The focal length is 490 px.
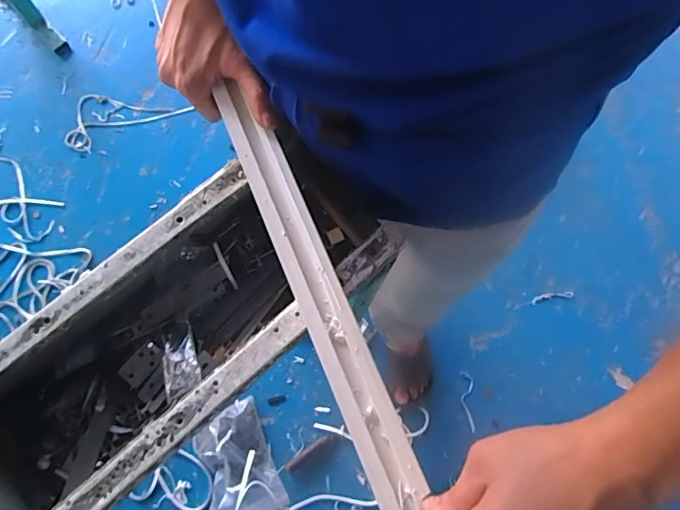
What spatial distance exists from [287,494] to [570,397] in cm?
72.8

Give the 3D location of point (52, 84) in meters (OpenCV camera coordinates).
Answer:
(-0.844, -0.502, 1.387)

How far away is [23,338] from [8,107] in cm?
130.5

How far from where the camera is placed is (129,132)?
137.5 centimetres

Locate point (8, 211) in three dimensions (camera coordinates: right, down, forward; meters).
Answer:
(-0.920, -0.120, 1.304)

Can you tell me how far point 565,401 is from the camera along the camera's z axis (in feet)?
4.062

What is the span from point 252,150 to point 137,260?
14.0cm

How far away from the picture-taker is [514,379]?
1261 millimetres

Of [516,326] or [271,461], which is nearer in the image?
[271,461]

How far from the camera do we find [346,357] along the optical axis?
37.6 centimetres

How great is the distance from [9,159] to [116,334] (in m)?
1.187

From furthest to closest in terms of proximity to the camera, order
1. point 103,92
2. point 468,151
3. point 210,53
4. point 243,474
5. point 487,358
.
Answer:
point 103,92
point 487,358
point 243,474
point 210,53
point 468,151

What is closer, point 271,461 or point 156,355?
point 156,355

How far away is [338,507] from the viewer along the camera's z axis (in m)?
1.166

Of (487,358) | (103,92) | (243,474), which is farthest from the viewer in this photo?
(103,92)

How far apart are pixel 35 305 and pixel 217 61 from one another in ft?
3.687

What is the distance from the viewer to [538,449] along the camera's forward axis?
276 millimetres

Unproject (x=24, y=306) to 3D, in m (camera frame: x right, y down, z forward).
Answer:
(-0.828, 0.135, 1.238)

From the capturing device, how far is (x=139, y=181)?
135.1 cm

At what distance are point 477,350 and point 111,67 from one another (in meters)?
1.317

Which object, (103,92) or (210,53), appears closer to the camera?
(210,53)

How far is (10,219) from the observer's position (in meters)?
1.300

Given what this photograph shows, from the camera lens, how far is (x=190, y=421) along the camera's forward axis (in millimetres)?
391
